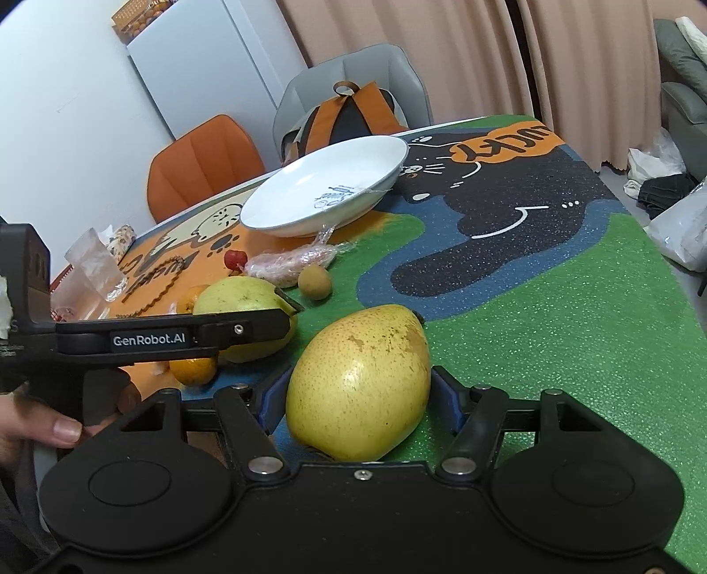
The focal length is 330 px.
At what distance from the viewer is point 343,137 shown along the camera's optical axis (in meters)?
0.743

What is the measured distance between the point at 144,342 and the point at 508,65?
1650 millimetres

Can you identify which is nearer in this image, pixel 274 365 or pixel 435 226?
pixel 274 365

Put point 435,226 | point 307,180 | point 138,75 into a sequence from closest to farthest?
1. point 435,226
2. point 307,180
3. point 138,75

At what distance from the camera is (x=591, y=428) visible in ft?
0.212

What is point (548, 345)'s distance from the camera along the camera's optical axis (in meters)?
0.161

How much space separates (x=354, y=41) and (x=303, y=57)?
0.831ft

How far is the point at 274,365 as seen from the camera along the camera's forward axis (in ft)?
0.734

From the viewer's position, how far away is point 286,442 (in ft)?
0.513

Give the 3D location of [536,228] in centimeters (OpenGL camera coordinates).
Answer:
(13.6, 4.9, -23.1)

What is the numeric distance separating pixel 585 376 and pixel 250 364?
222mm

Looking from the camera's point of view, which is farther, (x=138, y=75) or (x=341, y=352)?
(x=138, y=75)

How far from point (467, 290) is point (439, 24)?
1.486 meters

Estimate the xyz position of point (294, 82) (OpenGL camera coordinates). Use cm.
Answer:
(-21.2, 64.1, -85.1)

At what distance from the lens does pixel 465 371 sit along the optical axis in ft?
0.565

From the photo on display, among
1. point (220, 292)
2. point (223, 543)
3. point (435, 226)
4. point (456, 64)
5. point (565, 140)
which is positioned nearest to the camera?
point (223, 543)

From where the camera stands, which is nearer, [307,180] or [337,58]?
[307,180]

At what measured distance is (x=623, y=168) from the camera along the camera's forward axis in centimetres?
131.0

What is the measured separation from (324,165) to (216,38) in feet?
3.214

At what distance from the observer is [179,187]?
3.568ft

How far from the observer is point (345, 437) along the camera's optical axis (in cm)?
10.4

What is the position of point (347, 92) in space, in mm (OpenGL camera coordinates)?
(-40, 520, -753)

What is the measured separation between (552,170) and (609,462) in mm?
318
